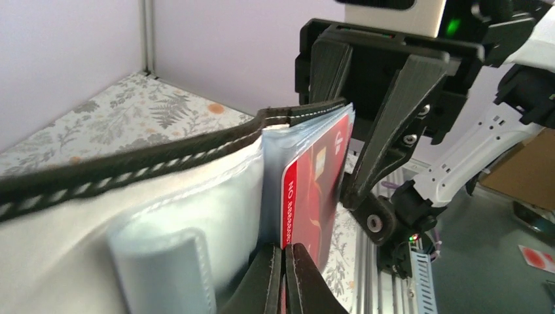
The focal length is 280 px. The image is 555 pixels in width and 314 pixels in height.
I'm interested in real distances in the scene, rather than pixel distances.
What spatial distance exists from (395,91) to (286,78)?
69.0 centimetres

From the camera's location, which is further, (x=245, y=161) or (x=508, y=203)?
(x=508, y=203)

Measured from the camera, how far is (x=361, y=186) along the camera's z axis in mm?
122

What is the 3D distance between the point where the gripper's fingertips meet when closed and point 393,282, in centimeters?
54.7

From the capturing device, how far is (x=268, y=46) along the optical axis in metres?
0.754

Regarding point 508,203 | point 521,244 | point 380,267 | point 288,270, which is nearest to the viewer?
point 288,270

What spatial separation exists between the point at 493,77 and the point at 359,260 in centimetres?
54.1

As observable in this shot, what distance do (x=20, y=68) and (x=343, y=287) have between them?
710 mm

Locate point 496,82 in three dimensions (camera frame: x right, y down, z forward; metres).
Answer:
(0.525, -0.177, 0.675)

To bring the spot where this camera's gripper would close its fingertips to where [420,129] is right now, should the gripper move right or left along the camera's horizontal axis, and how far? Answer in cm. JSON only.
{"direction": "right", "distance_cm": 7.8}

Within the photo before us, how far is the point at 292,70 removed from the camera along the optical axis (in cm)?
78.0

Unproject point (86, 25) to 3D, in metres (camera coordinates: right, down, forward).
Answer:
(-0.416, -0.282, 0.607)

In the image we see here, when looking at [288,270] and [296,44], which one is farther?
[296,44]

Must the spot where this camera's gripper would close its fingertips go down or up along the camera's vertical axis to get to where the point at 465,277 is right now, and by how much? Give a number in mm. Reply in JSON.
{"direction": "down", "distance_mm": 223}

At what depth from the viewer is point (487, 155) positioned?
0.440 metres

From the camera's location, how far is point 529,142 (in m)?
0.732

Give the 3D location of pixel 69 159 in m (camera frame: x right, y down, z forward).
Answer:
(-0.414, 0.007, 0.555)

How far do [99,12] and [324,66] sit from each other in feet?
2.280

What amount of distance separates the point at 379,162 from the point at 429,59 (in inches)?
2.31

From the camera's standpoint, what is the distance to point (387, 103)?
0.439 feet

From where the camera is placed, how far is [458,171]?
468mm

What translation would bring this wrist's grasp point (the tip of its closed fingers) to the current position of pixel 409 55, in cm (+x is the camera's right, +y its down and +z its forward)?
(6.4, -8.5, 4.6)

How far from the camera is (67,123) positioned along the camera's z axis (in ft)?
2.029

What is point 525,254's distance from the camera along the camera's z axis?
0.692 meters

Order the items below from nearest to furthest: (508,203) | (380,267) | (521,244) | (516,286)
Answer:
(380,267) → (516,286) → (521,244) → (508,203)
